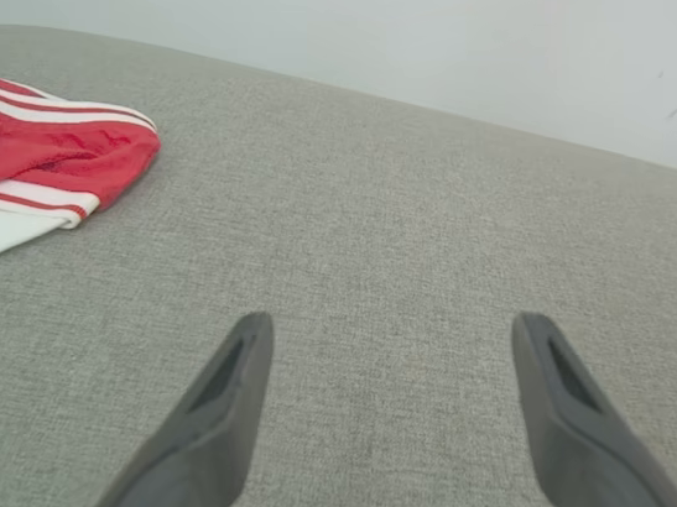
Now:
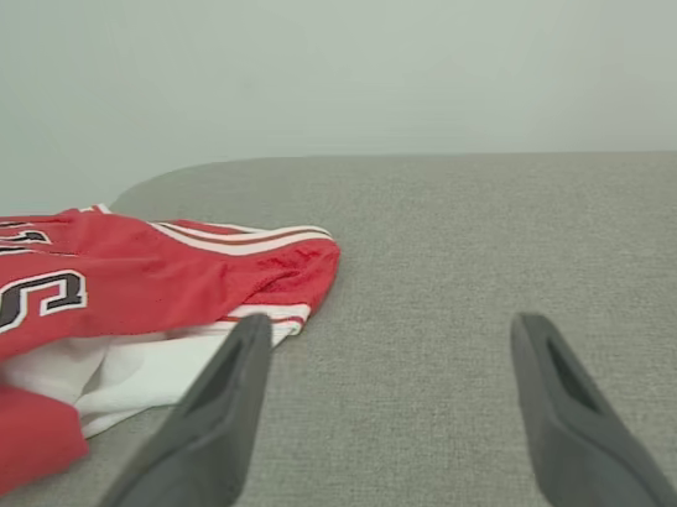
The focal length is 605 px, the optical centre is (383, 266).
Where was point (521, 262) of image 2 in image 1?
[373, 204]
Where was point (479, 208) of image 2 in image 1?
[343, 140]
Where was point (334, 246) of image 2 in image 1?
[154, 138]
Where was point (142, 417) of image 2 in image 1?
out of view
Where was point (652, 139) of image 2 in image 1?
[539, 129]
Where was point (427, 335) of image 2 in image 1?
[241, 261]
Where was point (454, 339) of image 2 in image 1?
[272, 270]
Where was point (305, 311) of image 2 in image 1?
[90, 202]
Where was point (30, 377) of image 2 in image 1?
out of view
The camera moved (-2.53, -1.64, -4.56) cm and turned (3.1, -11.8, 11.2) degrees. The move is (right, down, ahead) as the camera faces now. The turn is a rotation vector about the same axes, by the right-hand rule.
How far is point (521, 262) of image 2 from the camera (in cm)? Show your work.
Match in image 1: (373, 204)
Lens distortion: small
With the camera's turn undone = (373, 204) rotated by (-3.1, 11.8, -11.2) degrees = (489, 227)
Shift in y = 227 − 262 = -35 px
Pixels from centre = 227 − 266 = -39 px
Depth = (focal length × move down − pixels from centre × move ahead) / shift = (605 × (-1.64) − (-39) × (-4.56)) / (-35) = (-992.2 − 177.84) / (-35) = -1170.04 / (-35) = 33.4 cm
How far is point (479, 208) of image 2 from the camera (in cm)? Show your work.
Match in image 1: (343, 140)
Lens distortion: small
With the camera's turn undone = (343, 140) rotated by (-3.1, 11.8, -11.2) degrees = (447, 171)
Shift in y = 171 − 208 = -37 px
Pixels from centre = 171 − 266 = -95 px
Depth = (focal length × move down − pixels from centre × move ahead) / shift = (605 × (-1.64) − (-95) × (-4.56)) / (-37) = (-992.2 − 433.2) / (-37) = -1425.4 / (-37) = 38.5 cm
